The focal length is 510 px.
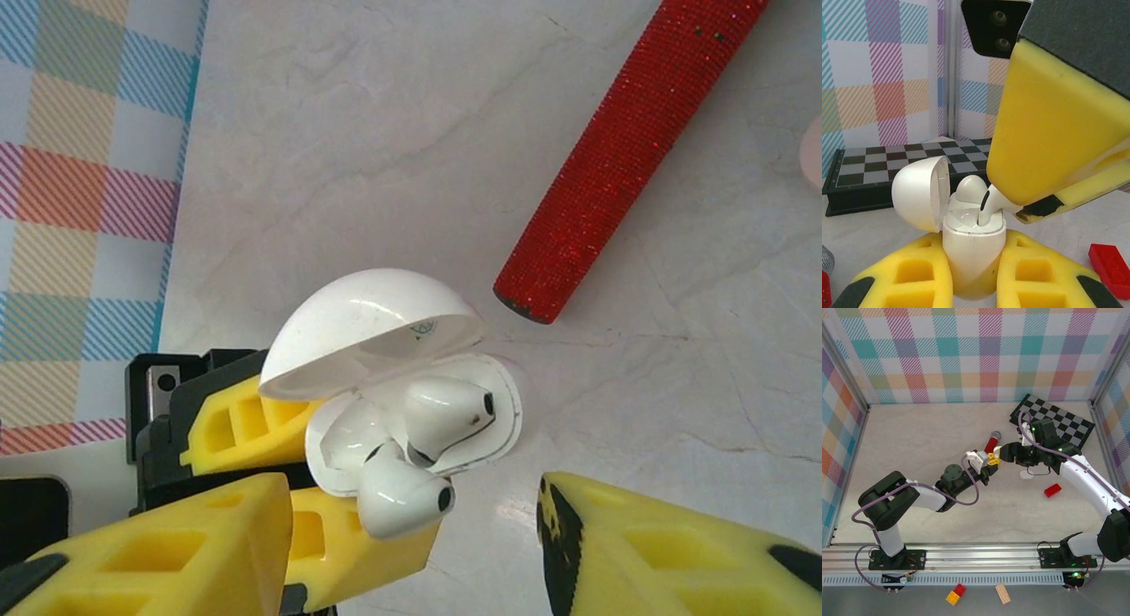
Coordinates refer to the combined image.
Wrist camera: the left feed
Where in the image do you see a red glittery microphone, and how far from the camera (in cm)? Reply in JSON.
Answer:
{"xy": [617, 167], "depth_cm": 23.4}

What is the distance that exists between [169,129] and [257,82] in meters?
0.225

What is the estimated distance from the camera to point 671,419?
0.243 meters

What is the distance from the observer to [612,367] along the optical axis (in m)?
0.264

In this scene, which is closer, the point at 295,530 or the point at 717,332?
the point at 295,530

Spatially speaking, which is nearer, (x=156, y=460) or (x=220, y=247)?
(x=156, y=460)

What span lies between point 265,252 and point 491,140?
10.74 inches

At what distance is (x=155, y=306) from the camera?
0.725 metres

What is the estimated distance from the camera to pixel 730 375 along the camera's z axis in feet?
0.747

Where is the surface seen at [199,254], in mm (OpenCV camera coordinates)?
(-249, -67, 611)

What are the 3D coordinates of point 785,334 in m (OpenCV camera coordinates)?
(0.163, 0.011, 0.215)

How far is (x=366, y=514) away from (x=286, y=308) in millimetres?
400

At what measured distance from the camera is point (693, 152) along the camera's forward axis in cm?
24.3

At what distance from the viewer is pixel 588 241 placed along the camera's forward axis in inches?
9.79

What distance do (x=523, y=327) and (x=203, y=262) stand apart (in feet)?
1.435

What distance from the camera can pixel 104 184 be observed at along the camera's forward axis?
0.649 metres

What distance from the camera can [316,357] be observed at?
3.51 inches

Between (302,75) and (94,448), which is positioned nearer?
(94,448)
